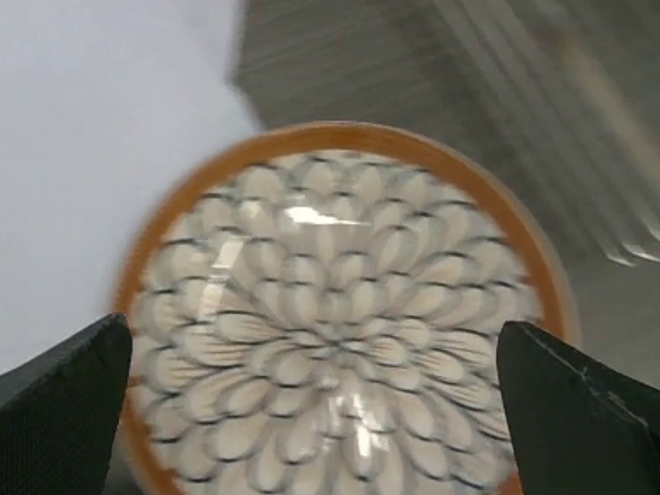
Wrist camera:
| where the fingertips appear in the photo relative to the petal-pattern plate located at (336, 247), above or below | below |
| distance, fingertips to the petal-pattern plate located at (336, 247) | 18 cm |
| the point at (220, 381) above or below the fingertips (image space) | below |
